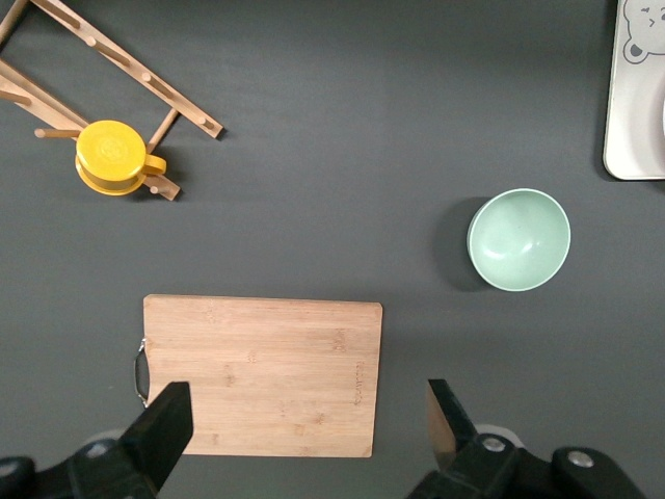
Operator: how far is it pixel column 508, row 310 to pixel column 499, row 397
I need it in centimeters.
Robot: 14 centimeters
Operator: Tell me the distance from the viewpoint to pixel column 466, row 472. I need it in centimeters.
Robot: 9 centimeters
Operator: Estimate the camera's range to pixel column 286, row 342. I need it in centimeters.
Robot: 57 centimeters
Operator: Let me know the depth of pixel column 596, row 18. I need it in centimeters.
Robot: 53 centimeters
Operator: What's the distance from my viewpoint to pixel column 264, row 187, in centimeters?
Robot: 55 centimeters
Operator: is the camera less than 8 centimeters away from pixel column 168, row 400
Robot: no
